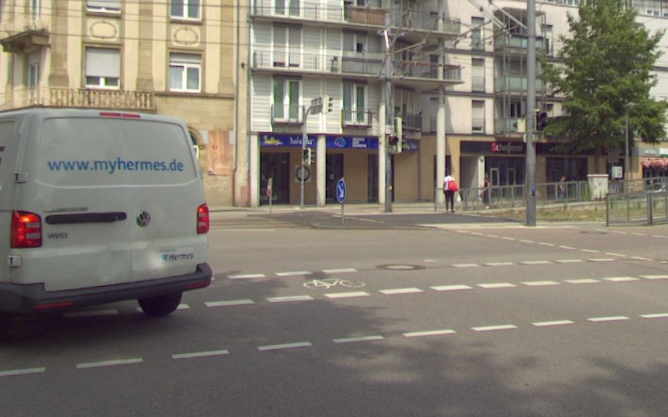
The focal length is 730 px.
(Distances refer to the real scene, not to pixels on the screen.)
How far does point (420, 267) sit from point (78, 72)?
91.1ft

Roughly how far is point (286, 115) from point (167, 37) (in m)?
7.21

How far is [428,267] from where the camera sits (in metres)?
12.2

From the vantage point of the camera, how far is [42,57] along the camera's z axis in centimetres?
3585

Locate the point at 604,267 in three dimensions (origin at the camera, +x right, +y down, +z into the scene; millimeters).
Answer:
(4609, 987, 12165)

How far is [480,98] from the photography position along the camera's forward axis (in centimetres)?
4761

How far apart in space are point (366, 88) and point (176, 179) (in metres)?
35.2

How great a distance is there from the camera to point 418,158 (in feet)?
151

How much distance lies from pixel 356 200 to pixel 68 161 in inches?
1537

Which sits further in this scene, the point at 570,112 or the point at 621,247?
the point at 570,112

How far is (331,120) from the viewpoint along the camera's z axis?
39886mm

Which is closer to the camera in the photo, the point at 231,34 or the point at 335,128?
the point at 231,34

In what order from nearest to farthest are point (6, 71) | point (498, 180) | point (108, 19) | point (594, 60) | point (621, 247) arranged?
point (621, 247) → point (108, 19) → point (6, 71) → point (594, 60) → point (498, 180)

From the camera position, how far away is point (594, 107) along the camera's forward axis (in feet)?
139

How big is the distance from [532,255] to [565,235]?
5.41 m

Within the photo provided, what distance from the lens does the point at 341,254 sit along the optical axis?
14385mm

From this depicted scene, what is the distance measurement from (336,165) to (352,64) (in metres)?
11.8

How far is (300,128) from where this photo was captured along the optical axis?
39.2 metres

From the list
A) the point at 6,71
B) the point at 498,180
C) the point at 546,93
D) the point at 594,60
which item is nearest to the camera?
the point at 6,71

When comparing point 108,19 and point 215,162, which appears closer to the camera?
point 215,162

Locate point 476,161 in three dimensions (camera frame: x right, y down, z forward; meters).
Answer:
(9.57, -3.01, 47.85)

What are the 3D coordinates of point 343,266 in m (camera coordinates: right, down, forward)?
(0.18, 0.94, 12.30)

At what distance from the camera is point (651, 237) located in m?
18.4
